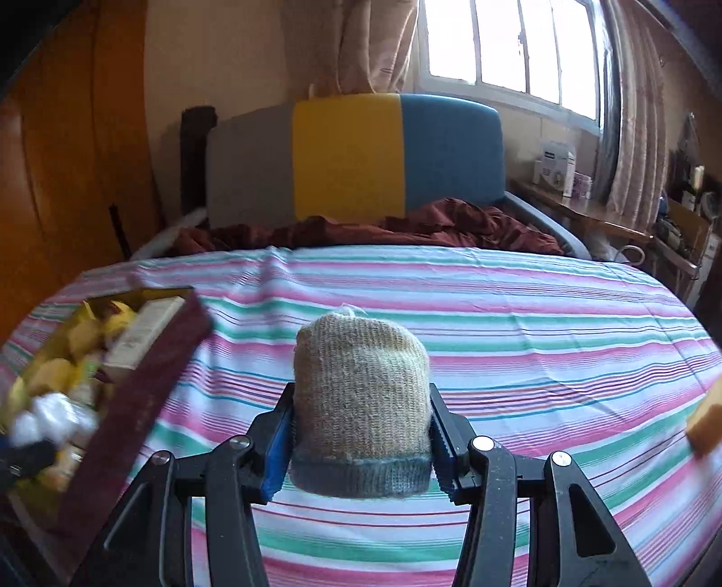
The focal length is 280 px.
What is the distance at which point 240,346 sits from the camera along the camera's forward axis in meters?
0.257

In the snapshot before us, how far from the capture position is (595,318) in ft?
0.904

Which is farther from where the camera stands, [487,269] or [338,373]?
[487,269]

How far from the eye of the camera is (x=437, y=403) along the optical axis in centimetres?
9.9

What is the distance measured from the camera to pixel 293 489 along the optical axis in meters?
0.146

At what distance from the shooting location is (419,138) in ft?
2.525

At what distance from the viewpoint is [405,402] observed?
87 mm

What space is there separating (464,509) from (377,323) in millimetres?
131

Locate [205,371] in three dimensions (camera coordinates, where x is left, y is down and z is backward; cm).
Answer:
(14.5, 5.2, -22.9)

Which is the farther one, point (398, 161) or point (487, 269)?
point (398, 161)

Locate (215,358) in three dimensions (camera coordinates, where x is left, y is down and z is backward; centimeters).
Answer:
(14.2, 4.1, -24.5)

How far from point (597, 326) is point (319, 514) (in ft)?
1.220

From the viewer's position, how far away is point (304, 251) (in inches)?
17.09

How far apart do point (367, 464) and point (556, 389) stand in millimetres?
217

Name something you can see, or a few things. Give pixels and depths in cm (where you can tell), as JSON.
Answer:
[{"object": "orange block", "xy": [706, 425]}, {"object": "dark red blanket", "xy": [406, 226], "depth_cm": 56.3}, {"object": "rolled beige knitted sock", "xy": [361, 398], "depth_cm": 8.8}, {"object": "striped bedsheet", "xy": [497, 325], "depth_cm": 27.6}]

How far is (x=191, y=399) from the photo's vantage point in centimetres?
19.8

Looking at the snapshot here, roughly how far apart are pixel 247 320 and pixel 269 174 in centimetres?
77.2

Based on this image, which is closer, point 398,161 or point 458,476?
point 458,476
